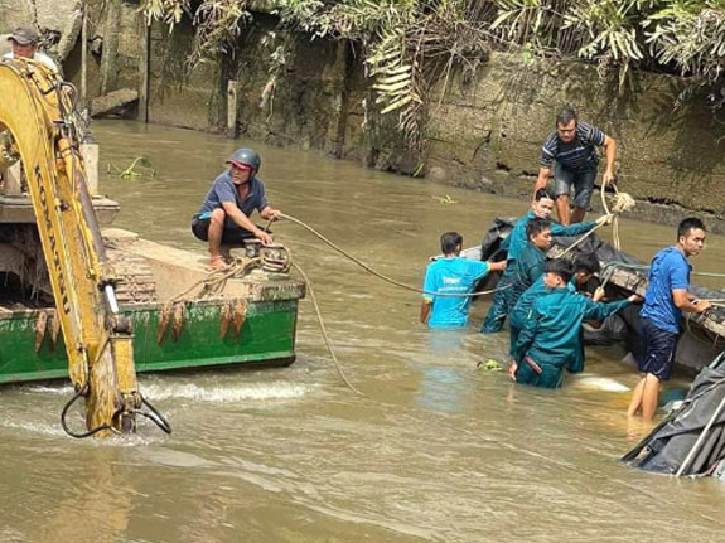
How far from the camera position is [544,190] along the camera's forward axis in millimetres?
13060

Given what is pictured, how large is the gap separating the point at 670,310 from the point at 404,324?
2.99 metres

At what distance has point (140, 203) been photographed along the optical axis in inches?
717

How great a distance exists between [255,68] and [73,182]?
1625 cm

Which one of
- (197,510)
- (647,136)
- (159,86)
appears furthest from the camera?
(159,86)

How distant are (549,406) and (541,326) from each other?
61 cm

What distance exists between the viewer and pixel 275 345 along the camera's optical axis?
435 inches

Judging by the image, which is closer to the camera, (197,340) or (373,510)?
(373,510)

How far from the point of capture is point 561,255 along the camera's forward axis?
12.8m

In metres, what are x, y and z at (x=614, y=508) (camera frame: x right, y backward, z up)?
(1.48, -8.88, -1.39)

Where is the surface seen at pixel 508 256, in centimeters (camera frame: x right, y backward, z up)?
(124, -1277, 13)

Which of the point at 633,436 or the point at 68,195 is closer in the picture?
the point at 68,195

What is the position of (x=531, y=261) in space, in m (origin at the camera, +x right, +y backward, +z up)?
(1.37, -12.26, 0.08)

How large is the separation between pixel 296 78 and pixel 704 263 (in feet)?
30.2

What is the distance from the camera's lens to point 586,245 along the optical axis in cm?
1311

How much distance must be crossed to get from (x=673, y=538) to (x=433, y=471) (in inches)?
61.9

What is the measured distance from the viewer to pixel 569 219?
15.0 meters

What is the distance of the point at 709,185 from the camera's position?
61.3ft

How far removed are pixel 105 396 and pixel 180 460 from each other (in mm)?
854

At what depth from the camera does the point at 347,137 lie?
2310cm

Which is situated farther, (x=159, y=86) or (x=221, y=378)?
(x=159, y=86)

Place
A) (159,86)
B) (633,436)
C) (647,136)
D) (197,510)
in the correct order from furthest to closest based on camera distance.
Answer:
(159,86)
(647,136)
(633,436)
(197,510)

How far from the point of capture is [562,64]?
65.7 feet
